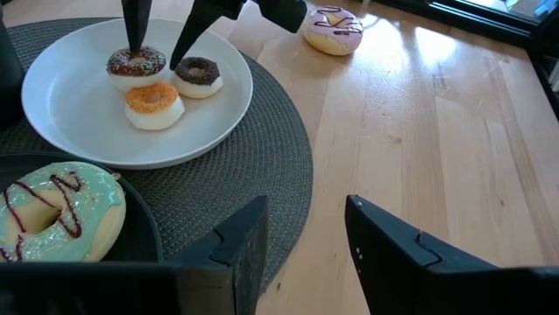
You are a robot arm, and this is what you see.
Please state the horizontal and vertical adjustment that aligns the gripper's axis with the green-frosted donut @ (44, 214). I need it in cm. The sideways and vertical offset from the gripper's axis to the green-frosted donut @ (44, 214) is 16.1 cm left and 3.7 cm down.
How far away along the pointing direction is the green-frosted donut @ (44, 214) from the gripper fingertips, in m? Still 0.057 m.
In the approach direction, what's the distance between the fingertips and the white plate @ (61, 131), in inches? The white plate @ (61, 131) is 5.0 in ahead.
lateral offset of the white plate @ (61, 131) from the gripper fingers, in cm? It comes to 19.2 cm left.
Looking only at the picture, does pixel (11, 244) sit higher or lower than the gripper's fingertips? Pixel (11, 244) is lower in the picture.
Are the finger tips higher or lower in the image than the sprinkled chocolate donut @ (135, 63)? The finger tips are lower in the image.
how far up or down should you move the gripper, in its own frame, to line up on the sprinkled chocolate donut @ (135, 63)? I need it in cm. For the arm to point straight at the sprinkled chocolate donut @ (135, 63), its up/down shift in the gripper's own frame is 5.1 cm up.
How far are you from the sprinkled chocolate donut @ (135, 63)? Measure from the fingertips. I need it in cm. About 22.8 cm from the sprinkled chocolate donut @ (135, 63).
